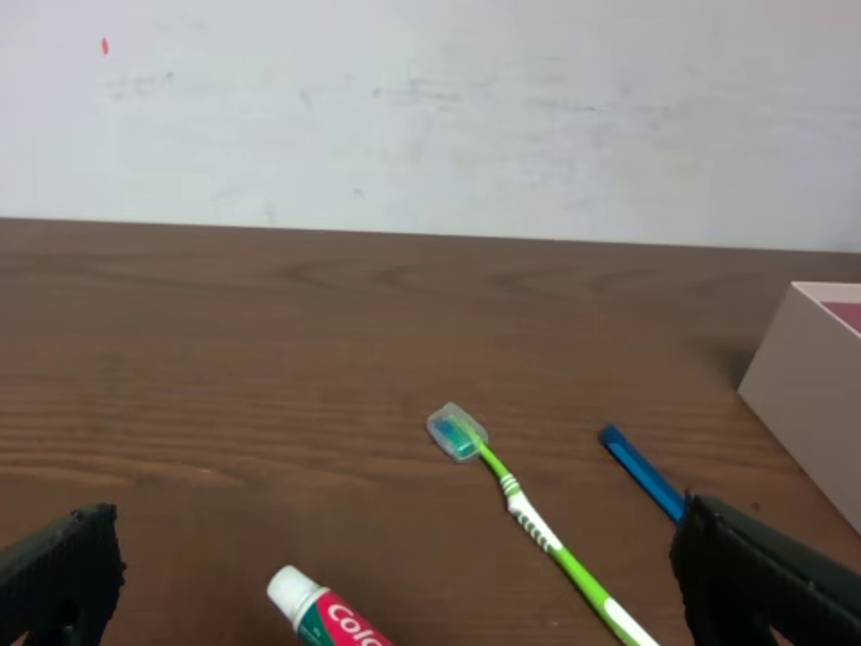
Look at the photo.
How far must I translate sideways so my jaws align with the toothbrush at (460, 436)? Roughly is fine.
right: 44 mm

how much sideways and how much vertical for the gripper to target the toothpaste
Roughly is fine.
left: 22 mm, then down: 134 mm

Tell me how much farther the gripper must advance to line up with the toothpaste. Roughly is fine.
roughly 86 mm

